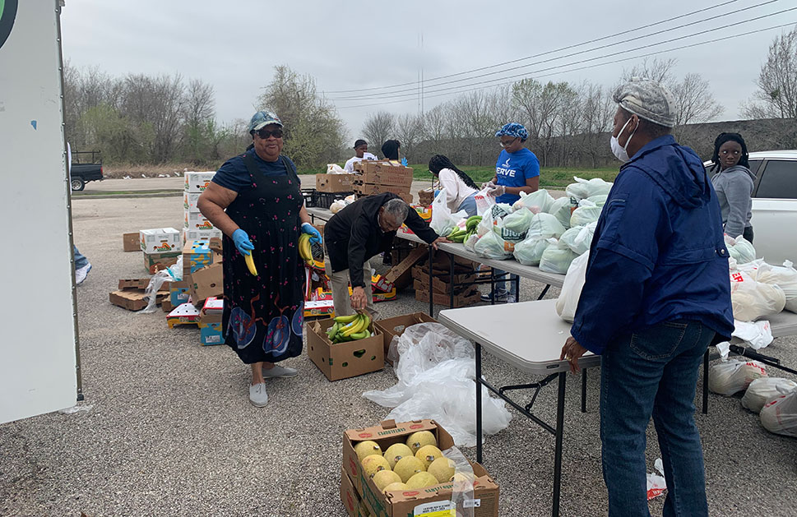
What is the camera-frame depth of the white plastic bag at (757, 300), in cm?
260.0
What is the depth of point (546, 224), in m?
3.981
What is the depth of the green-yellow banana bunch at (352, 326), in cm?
412.1
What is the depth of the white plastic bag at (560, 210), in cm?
425.0
